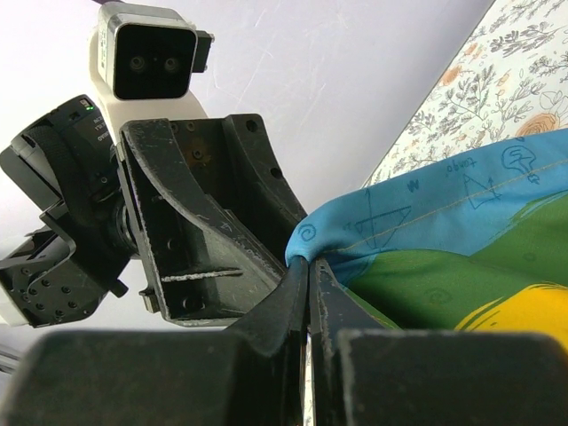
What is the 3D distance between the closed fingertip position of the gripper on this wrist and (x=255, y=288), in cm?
2.8

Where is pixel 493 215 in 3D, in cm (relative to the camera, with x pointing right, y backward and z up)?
(10.3, -18.0, -0.1)

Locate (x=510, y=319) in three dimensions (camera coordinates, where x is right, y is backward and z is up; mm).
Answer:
(85, -137, -40)

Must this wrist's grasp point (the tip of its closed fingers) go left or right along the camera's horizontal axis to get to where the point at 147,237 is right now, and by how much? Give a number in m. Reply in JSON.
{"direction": "left", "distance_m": 0.074}

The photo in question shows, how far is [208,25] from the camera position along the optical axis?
0.561m

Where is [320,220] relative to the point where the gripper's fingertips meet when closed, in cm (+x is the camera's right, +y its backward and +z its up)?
(0.4, 0.0, 1.7)

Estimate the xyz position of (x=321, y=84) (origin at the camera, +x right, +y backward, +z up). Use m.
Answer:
(0.060, -0.598, 0.200)

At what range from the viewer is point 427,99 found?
512 millimetres

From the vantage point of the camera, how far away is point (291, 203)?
19.2cm

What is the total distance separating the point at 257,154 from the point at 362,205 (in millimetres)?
72

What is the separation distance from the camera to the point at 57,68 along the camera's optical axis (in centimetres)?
56.7

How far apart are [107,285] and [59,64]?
434mm

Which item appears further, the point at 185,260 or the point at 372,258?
the point at 185,260

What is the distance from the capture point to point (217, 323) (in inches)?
7.15

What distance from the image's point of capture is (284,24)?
1.856 feet

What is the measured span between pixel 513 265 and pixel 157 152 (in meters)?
0.176

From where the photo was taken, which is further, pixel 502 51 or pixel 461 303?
pixel 502 51

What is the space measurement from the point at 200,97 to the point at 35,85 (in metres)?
0.229

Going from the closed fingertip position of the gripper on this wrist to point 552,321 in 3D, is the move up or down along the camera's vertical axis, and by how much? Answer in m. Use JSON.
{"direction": "down", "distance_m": 0.020}

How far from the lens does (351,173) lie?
0.650 m

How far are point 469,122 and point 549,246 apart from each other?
0.245m

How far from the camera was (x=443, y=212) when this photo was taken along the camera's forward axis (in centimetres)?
17.4

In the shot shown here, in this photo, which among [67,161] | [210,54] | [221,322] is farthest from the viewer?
[210,54]

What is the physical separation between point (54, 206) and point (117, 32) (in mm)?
134

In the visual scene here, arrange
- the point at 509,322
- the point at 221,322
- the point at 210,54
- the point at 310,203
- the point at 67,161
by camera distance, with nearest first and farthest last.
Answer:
1. the point at 509,322
2. the point at 221,322
3. the point at 67,161
4. the point at 210,54
5. the point at 310,203

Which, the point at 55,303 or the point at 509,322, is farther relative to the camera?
the point at 55,303

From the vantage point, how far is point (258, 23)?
1.849 feet
